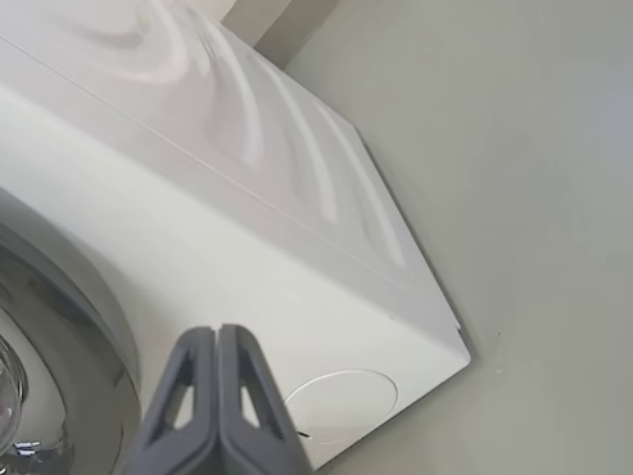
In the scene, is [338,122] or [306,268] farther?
[338,122]

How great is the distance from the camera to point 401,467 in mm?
582

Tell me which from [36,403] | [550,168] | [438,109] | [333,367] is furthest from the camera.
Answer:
[438,109]

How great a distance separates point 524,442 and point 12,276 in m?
0.40

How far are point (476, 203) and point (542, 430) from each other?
23.1 centimetres

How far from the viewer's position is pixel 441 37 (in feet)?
2.64

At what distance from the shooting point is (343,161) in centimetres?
66.8

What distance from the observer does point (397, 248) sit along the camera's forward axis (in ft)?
1.96

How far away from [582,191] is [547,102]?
11.3 centimetres

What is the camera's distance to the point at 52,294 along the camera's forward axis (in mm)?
347

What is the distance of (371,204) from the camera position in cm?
62.9

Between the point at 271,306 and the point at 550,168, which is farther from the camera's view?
the point at 550,168

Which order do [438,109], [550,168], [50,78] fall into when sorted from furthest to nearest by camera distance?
[438,109], [550,168], [50,78]

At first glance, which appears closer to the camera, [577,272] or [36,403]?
[36,403]

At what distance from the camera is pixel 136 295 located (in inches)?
16.76

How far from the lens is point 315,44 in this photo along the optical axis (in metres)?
1.02

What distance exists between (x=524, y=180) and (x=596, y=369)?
195 mm

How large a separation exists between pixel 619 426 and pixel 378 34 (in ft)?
2.00

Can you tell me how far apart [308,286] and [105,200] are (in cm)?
15.8

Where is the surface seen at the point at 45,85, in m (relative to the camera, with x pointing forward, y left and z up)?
(0.343, 0.155, 0.088)

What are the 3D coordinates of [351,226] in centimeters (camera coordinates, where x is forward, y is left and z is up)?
(55.1, -2.7, 0.9)

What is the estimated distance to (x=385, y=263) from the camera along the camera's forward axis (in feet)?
1.81

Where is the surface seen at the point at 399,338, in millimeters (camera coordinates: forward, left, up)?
(513, -62, -79)
